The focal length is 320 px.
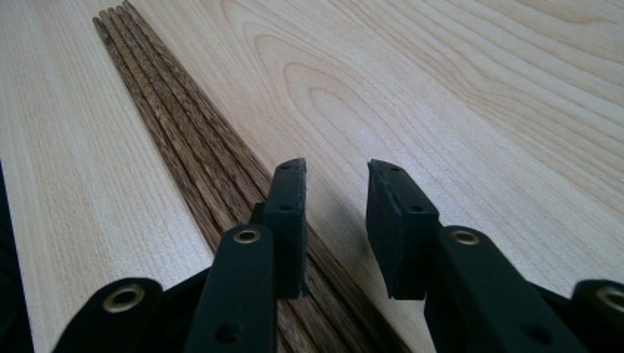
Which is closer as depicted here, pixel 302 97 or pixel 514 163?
pixel 514 163

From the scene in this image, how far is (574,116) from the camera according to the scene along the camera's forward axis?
12.5 cm

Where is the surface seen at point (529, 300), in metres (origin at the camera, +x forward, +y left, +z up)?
(0.052, -0.036, -0.020)

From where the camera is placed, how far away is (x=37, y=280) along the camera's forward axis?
12.0cm

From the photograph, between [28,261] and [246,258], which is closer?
[246,258]

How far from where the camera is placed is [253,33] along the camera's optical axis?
0.572ft

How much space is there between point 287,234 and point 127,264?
80 millimetres

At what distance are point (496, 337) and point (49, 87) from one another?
22.5cm

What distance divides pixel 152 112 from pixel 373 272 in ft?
0.407

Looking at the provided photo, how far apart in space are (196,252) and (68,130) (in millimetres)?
100

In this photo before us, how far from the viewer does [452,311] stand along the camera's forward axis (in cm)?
6.1

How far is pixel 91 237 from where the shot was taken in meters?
0.125

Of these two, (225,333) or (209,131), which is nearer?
(225,333)

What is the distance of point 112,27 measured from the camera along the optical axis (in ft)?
0.628

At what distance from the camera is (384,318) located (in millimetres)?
99

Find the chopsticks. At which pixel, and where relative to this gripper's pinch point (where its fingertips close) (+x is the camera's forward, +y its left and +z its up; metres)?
(177, 125), offset (0.033, 0.070, 0.030)

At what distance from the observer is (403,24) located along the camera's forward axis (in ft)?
0.534

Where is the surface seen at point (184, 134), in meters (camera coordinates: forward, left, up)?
(0.142, 0.056, 0.019)
